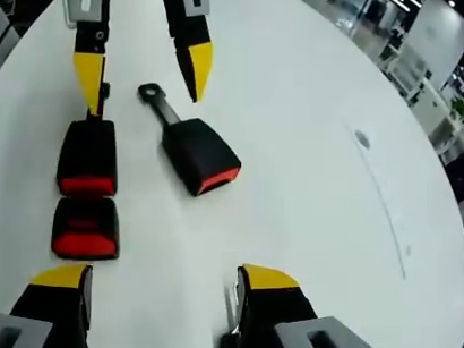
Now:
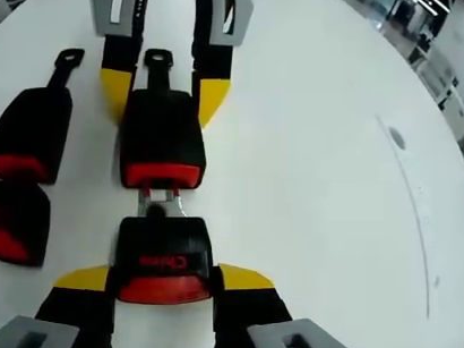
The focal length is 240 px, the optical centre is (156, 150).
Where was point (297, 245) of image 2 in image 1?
[291, 219]
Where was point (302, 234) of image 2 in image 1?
[293, 212]
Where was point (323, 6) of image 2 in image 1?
[294, 16]
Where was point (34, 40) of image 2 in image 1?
[54, 69]
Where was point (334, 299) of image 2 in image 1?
[324, 256]
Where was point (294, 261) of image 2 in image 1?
[291, 230]
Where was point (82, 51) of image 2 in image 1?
[106, 82]
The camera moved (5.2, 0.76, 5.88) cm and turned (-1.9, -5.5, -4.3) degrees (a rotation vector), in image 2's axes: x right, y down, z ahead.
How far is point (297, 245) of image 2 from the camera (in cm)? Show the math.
In image 1: (291, 219)
Lens distortion: too large to triangulate
Estimated depth: about 14.1 cm
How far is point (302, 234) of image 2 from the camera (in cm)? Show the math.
In image 1: (293, 212)
Lens distortion: too large to triangulate
Estimated depth: about 14.6 cm
